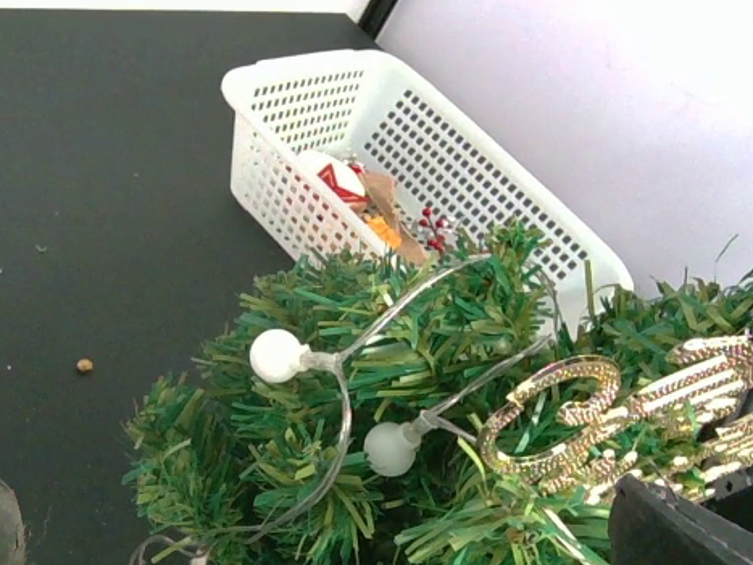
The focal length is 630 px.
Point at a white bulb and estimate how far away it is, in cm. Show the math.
Pixel: (274, 355)
Edge pixels: (258, 336), (296, 374)
Apparent span = √((296 − 258)² + (374 − 336)²) = 54 px
True span ≈ 1.5 cm
Distance = focal length × true span ÷ apparent span = 630 × 1.5 ÷ 54 = 17.5 cm
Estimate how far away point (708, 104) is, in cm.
74.7
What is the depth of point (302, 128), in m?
0.610
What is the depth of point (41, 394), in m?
0.379
